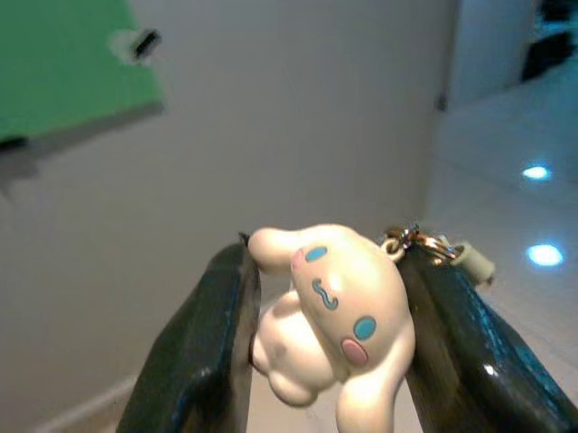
Q1. Pixel column 404, row 152 farther than the white cartoon-dog keychain at pixel column 330, row 311 by?
A1. Approx. 835 millimetres

Q2. In this picture, how far from the camera is the small dark hook at pixel column 143, row 42?
A2. Approx. 511 millimetres

Q3. How much distance separates the camera from pixel column 308, row 259?
A3. Approx. 80 millimetres

